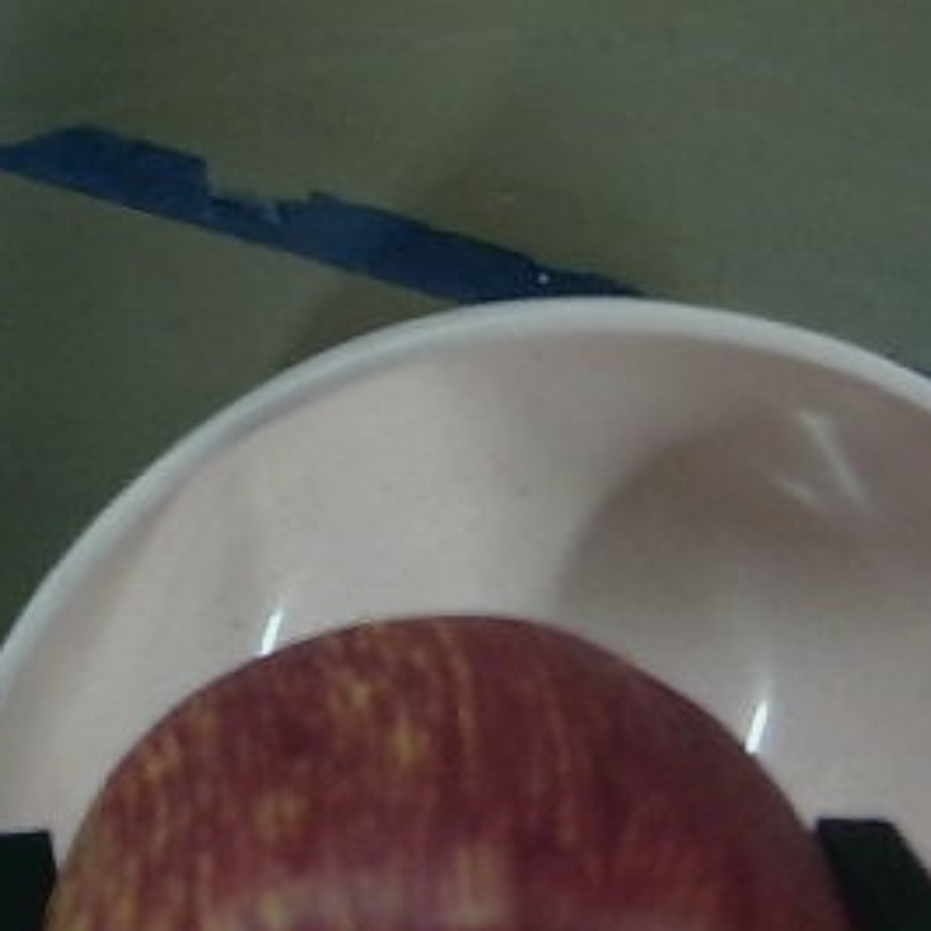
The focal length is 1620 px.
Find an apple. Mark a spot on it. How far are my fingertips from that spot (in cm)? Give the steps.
Where the fingertips would meet: pixel (425, 894), depth ≈ 16.0 cm
Apple: pixel (435, 883), depth ≈ 11.7 cm
Forward = object depth - fingertip depth = 11.7 - 16.0 = -4.3 cm
Right of the fingertips ≈ -0.2 cm
Down from the fingertips ≈ -1.7 cm
Distance = √(forward² + right² + down²) = √((-4.3)² + (-0.2)² + (-1.7)²) = 4.6 cm
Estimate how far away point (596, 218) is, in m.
0.239
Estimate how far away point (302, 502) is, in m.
0.241
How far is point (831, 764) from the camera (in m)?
0.239
